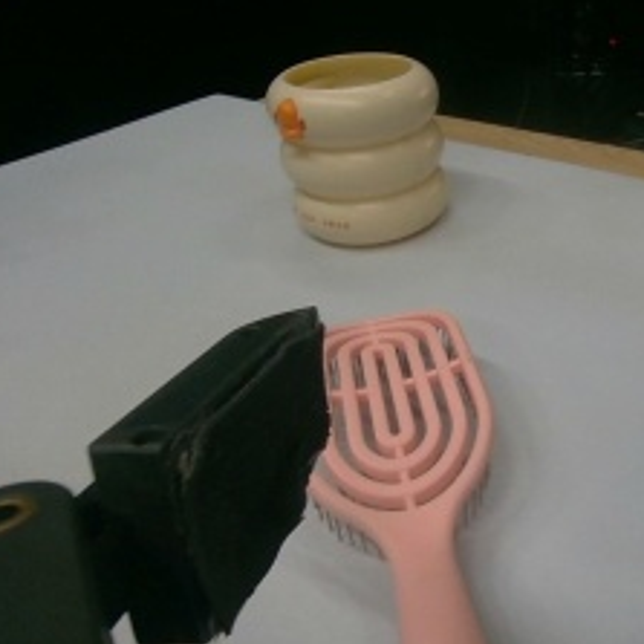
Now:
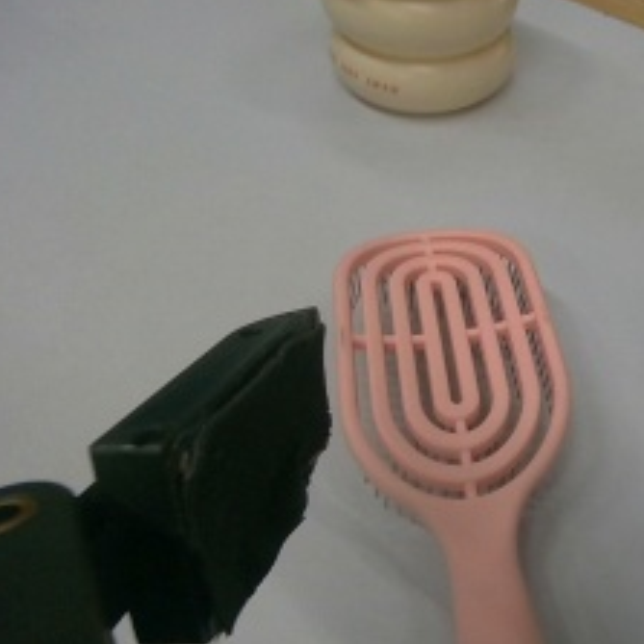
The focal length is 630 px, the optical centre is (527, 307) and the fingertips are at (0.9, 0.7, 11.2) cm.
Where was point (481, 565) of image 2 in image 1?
[420, 564]
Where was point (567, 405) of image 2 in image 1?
[490, 424]
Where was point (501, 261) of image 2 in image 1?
[433, 329]
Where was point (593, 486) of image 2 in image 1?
[531, 504]
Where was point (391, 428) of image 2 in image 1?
[340, 463]
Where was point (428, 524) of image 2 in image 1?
[374, 534]
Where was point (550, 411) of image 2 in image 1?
[475, 431]
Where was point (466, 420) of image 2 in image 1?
[403, 447]
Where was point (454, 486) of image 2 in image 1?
[395, 501]
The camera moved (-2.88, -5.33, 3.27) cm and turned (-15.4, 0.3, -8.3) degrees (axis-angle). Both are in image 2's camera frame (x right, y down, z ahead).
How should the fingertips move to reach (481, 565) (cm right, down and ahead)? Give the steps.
Match in image 1: (420, 564)
Lens distortion: small
Without the rotation = (420, 564) rotated by (15.4, -0.3, 8.3) degrees = (402, 366)
Shift in y = 366 - 565 = -199 px
Pixels from centre = 366 - 307 = 59 px
Depth = (focal length * move down - pixels from centre * move ahead) / shift = (630 * (-5.33) - 59 * 3.27) / (-199) = (-3357.9 - 192.93) / (-199) = -3550.83 / (-199) = 17.8 cm
Right of the camera = (x - centre x) * depth / focal length = (481 - 527) * 17.8 / 630 = -1.3 cm
Down from the camera = (y - centre y) * depth / focal length = (565 - 307) * 17.8 / 630 = 7.3 cm
From the fingertips = (right, down, depth) - fingertips = (-1.3, 7.3, 17.8) - (0.9, 0.7, 11.2) = (-2.2, 6.6, 6.6) cm
Between the fingers? no
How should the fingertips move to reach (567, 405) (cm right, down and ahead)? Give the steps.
Match in image 1: (490, 424)
Lens distortion: small
Without the rotation = (490, 424) rotated by (15.4, -0.3, 8.3) degrees = (483, 247)
Shift in y = 247 - 405 = -158 px
Pixels from centre = 247 - 307 = -60 px
Depth = (focal length * move down - pixels from centre * move ahead) / shift = (630 * (-5.33) - (-60) * 3.27) / (-158) = (-3357.9 - (-196.2)) / (-158) = -3161.7 / (-158) = 20.0 cm
Right of the camera = (x - centre x) * depth / focal length = (567 - 527) * 20.0 / 630 = 1.3 cm
Down from the camera = (y - centre y) * depth / focal length = (405 - 307) * 20.0 / 630 = 3.1 cm
From the fingertips = (right, down, depth) - fingertips = (1.3, 3.1, 20.0) - (0.9, 0.7, 11.2) = (0.4, 2.4, 8.8) cm
Between the fingers? no
